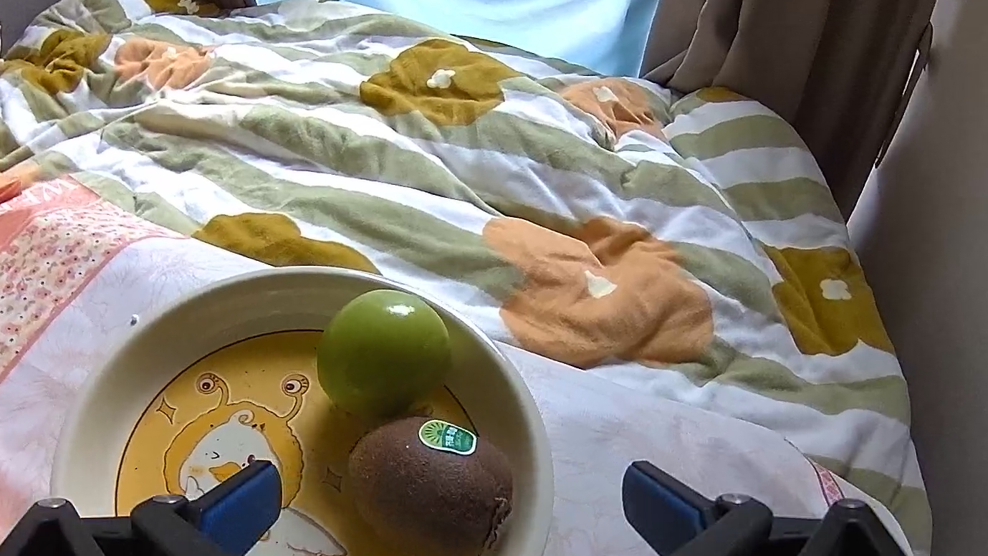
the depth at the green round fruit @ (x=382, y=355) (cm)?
20.7 cm

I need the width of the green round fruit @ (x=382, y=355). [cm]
5.6 cm

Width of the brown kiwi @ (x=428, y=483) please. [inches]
2.4 in

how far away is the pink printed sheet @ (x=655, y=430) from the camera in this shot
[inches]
10.0 in

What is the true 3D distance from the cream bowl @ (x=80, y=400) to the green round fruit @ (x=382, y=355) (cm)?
13.5 cm

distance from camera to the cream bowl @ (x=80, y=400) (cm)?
18.9 cm

